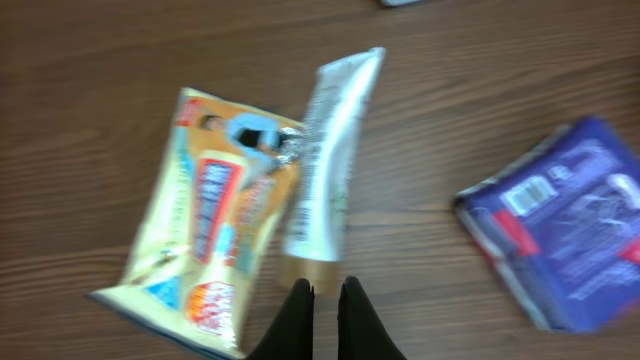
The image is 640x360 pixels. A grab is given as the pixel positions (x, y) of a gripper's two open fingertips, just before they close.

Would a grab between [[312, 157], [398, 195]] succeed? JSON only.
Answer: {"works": false, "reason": "finger_hits_object"}

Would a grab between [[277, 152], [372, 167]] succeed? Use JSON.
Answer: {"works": true}

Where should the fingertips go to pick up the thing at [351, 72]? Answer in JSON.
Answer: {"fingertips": [[288, 157], [359, 172]]}

